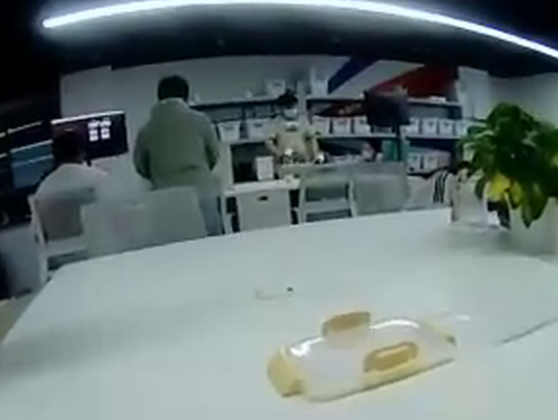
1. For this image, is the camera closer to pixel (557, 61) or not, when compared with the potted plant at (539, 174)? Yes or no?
no
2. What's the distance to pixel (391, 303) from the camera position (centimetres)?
56.5 centimetres
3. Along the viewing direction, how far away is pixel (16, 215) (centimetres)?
462.3 centimetres
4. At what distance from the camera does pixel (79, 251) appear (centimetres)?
224.0 centimetres
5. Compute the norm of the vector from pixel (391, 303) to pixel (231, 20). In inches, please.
216.3 inches
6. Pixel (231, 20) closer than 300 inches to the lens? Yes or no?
yes
